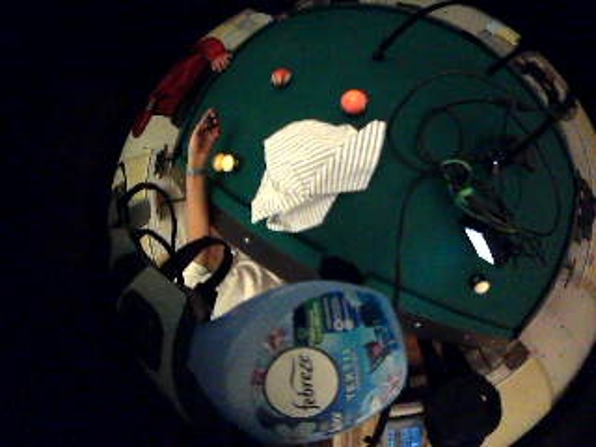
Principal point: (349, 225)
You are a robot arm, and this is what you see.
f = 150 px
Prompt: From where this photo was taken, how far away is pixel 334,92? (Unit: meters) Format: JSON
Response: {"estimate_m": 0.298}

Prompt: Along the viewing direction, how far away is pixel 464,131? (Unit: meters) Format: JSON
Response: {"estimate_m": 0.262}

Prompt: Depth of pixel 418,164 from the viewer? (Unit: meters) Format: JSON
Response: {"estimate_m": 0.312}

Prompt: So how far away from us is pixel 386,224 in this picture? (Unit: meters) Format: JSON
Response: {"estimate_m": 0.350}

